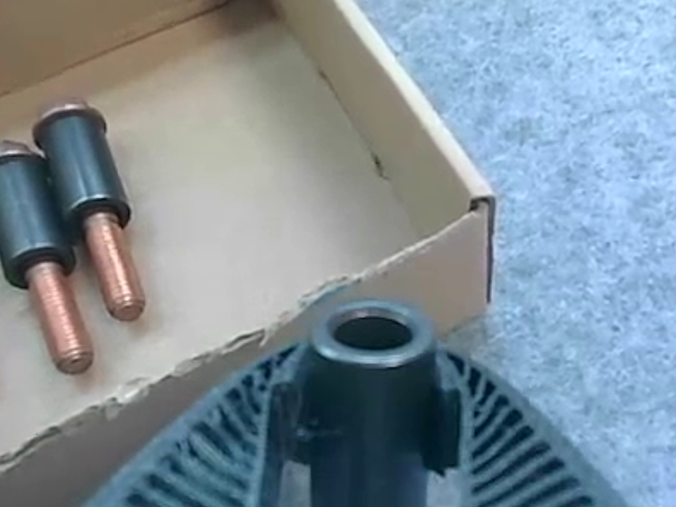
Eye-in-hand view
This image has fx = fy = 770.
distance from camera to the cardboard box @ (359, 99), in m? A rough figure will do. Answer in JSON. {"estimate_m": 0.22}
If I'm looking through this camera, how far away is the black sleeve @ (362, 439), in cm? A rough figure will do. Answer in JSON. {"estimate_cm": 12}
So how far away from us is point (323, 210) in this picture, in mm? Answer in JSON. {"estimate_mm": 224}
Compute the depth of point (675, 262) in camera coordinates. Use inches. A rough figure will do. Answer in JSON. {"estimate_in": 8}
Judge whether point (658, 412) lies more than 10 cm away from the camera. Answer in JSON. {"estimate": true}
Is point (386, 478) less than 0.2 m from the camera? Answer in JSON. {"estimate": true}
